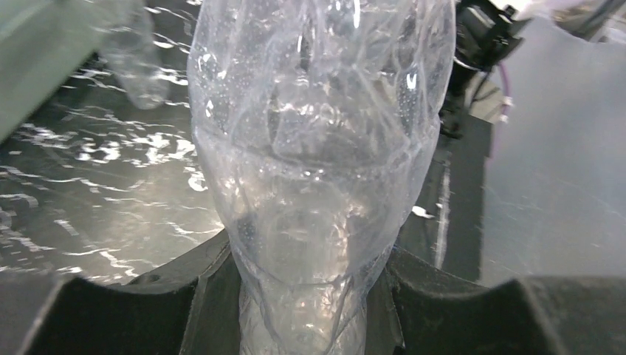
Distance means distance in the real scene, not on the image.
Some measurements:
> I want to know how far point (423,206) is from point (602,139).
35.0 centimeters.
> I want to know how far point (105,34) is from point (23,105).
14.9 centimeters.
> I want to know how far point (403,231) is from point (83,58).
46.7 centimeters.
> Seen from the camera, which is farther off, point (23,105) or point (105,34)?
Point (23,105).
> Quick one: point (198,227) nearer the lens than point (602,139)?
Yes.
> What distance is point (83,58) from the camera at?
41.2 centimeters.
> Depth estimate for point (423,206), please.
41.0 centimeters.
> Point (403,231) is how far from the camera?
39.2 centimeters.
